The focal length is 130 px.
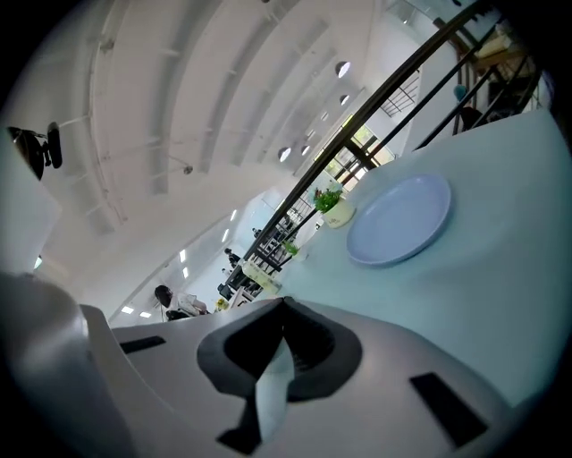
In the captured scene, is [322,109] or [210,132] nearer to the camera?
[210,132]

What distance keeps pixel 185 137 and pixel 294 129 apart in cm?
414.0

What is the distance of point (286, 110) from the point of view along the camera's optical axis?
3690mm

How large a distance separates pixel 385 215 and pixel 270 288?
50.7 cm

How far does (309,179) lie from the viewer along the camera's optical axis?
88.4cm

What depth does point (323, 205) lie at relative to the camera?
0.490 metres

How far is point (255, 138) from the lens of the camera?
3.876 m

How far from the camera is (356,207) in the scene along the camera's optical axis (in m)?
0.497

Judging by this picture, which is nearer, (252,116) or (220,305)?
(220,305)

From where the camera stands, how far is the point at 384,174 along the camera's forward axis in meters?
0.446

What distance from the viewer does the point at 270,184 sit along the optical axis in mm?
5196

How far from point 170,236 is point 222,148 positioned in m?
2.707

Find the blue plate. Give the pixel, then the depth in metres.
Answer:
(399,218), 0.246 metres

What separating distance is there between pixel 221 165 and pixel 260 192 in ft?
5.240

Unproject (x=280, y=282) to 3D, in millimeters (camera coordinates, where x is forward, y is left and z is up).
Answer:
(638, 23, -237)

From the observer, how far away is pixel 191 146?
2.381 m

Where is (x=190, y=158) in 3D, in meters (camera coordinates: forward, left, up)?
(2.600, 2.235, 1.783)

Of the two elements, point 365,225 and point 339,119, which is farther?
point 339,119
